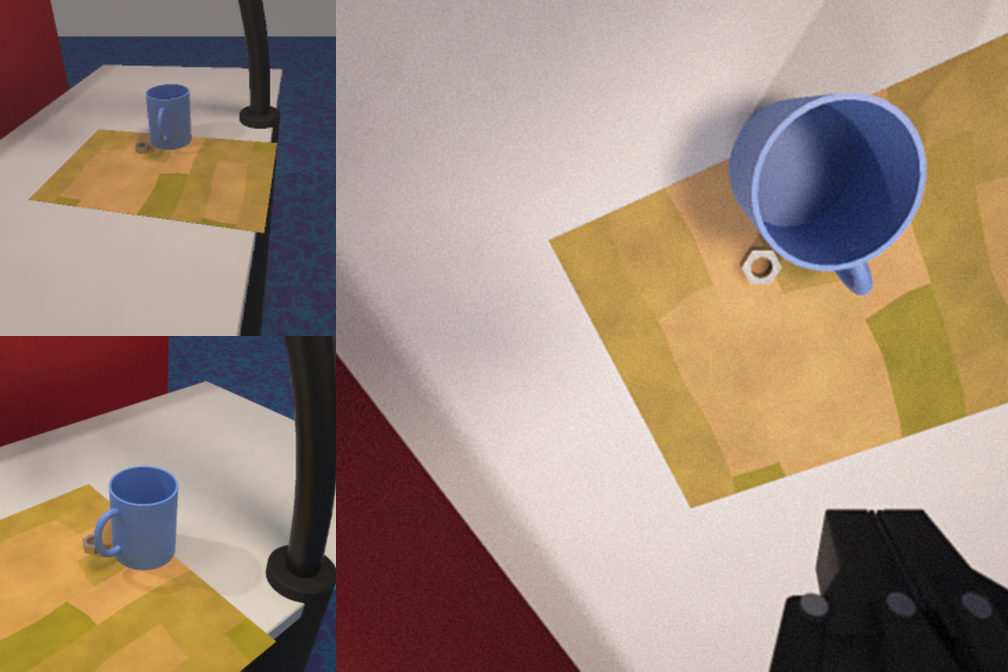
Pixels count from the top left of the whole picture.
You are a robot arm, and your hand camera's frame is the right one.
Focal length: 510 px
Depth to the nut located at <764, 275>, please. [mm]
Approximately 389 mm.

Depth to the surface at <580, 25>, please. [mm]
Approximately 330 mm.

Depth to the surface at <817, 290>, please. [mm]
Approximately 403 mm.

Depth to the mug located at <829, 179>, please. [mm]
Approximately 366 mm.

